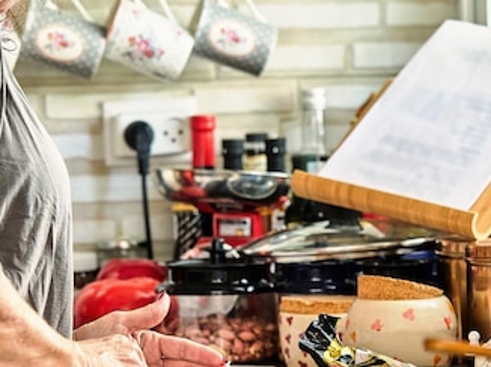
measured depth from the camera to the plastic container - 2.9m
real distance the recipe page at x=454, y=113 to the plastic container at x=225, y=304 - 0.4m
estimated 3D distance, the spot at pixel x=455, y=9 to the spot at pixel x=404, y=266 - 0.8m
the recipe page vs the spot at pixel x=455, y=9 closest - the recipe page
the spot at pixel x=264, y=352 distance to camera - 2.9m
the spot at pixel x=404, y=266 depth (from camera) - 2.8m
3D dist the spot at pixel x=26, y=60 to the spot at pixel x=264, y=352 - 0.8m
